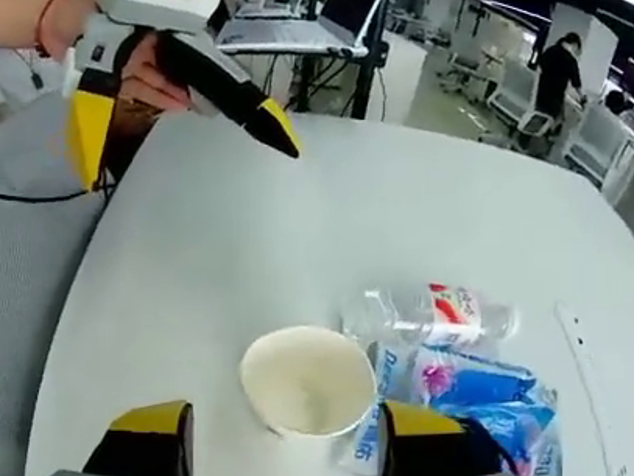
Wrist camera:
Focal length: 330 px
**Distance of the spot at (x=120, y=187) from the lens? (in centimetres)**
around 37.5 cm

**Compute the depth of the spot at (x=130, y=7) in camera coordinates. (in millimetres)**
around 143 mm

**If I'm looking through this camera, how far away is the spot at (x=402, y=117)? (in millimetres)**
around 2056 mm

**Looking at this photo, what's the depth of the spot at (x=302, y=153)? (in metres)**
around 0.492 m

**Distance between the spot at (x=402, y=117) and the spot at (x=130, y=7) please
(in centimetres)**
around 214.1 cm

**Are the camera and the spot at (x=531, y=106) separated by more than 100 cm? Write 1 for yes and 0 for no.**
1

